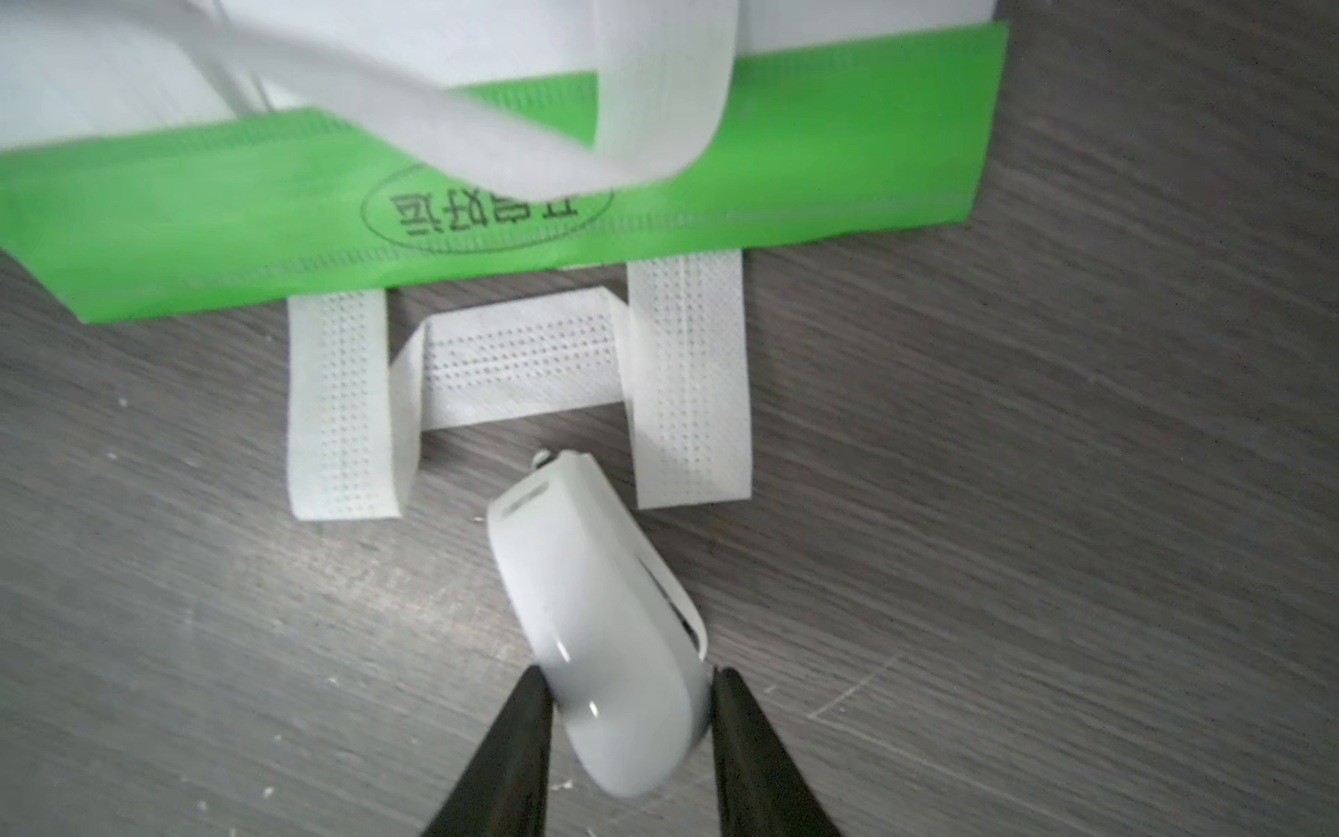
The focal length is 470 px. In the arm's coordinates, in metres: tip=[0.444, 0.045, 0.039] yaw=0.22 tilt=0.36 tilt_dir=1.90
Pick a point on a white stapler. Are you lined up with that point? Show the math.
White stapler: pixel (593, 622)
Spot straight below the gripper: (648, 689)
Gap right in the image ≈ -0.009 m
Gap up in the image ≈ 0.017 m
Image right, in the arm's axes = (cos(yaw), sin(yaw)) = (cos(0.22), sin(0.22)) = (0.976, 0.218)
Image up, in the arm's axes = (-sin(yaw), cos(yaw)) = (-0.218, 0.976)
Move = gap right × image right + gap up × image up = -0.009 × (0.976, 0.218) + 0.017 × (-0.218, 0.976) = (-0.012, 0.015) m
Target = tip + move = (0.444, 0.045) + (-0.012, 0.015) = (0.432, 0.060) m
Distance to move = √((-0.012)² + 0.015²) = 0.019 m
Lined up (within 0.02 m)? 0.019 < 0.02, so yes
